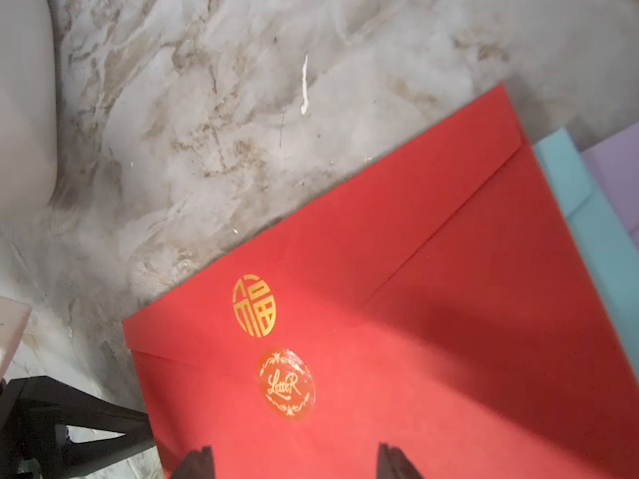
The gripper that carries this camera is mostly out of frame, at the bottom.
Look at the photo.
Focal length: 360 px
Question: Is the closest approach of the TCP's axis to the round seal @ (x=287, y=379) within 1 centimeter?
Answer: Nope

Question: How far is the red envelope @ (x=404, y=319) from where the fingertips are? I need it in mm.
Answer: Approx. 56 millimeters

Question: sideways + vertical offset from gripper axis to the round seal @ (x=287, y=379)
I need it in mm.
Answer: 4 millimeters left, then 22 millimeters down

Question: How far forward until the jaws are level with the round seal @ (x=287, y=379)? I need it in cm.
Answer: Approx. 5.4 centimeters

